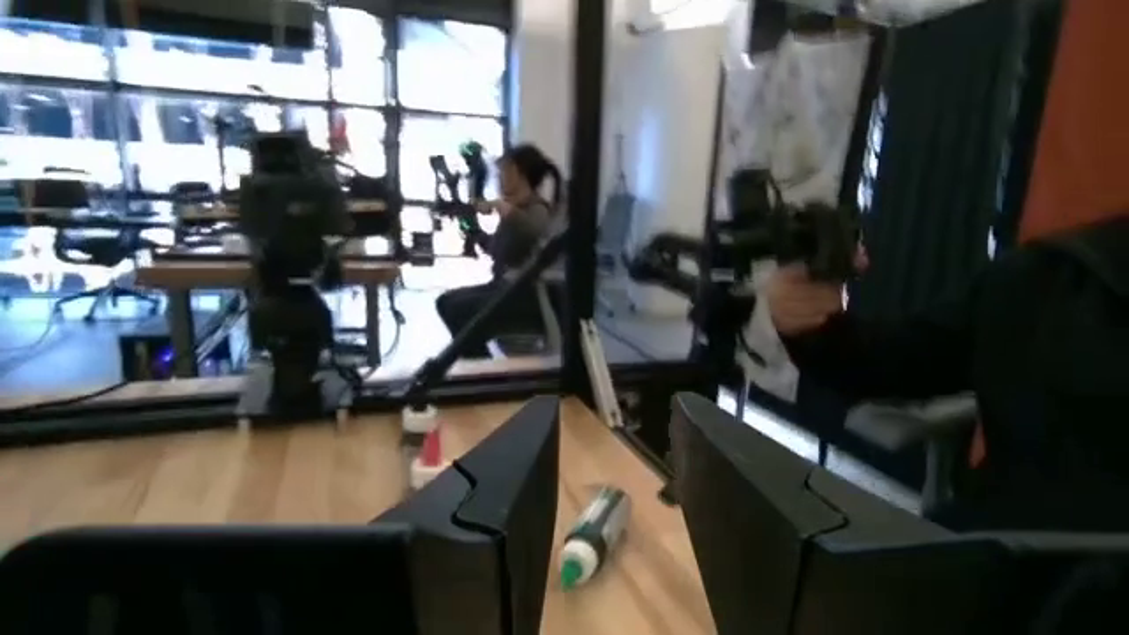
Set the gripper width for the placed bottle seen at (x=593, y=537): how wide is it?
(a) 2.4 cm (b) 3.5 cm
(b) 3.5 cm
